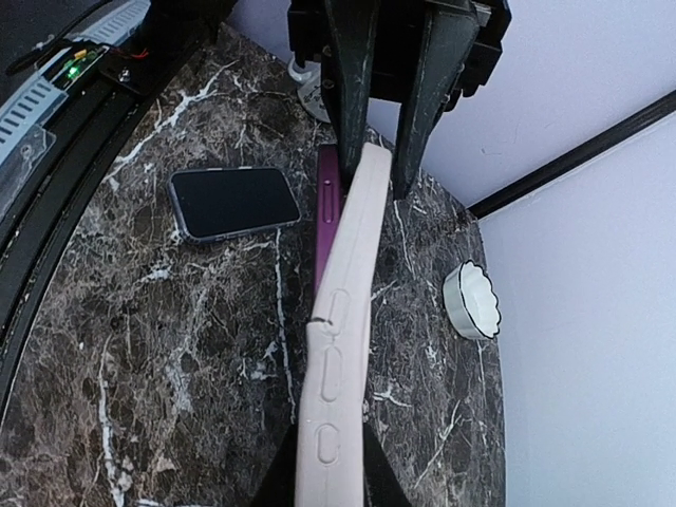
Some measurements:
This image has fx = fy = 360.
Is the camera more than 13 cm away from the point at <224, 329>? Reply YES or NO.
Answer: YES
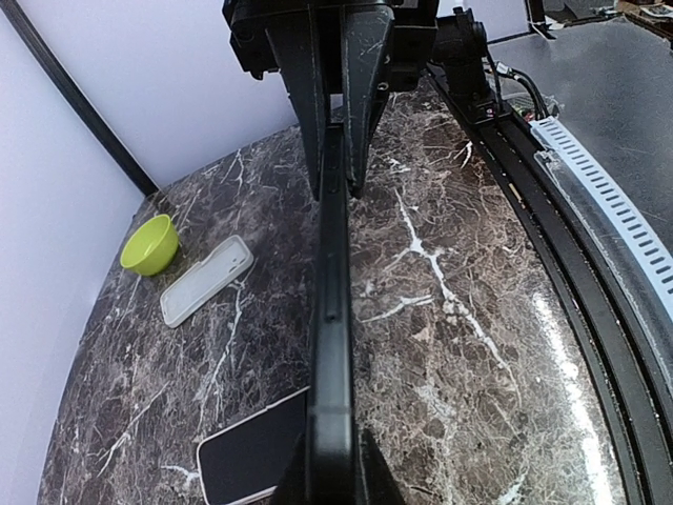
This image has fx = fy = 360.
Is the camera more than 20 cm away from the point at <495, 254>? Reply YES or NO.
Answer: YES
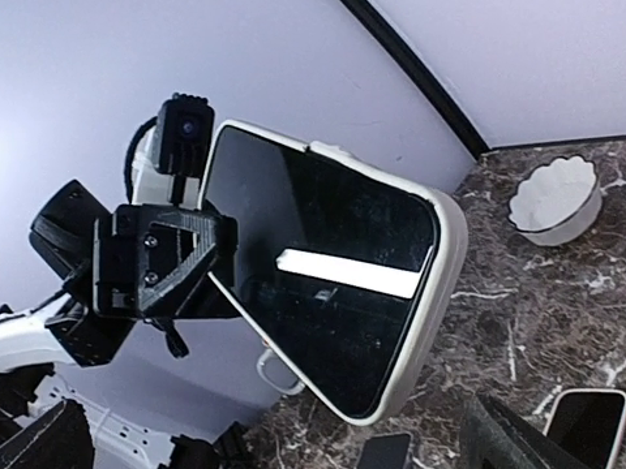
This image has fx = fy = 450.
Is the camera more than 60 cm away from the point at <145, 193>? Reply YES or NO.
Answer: NO
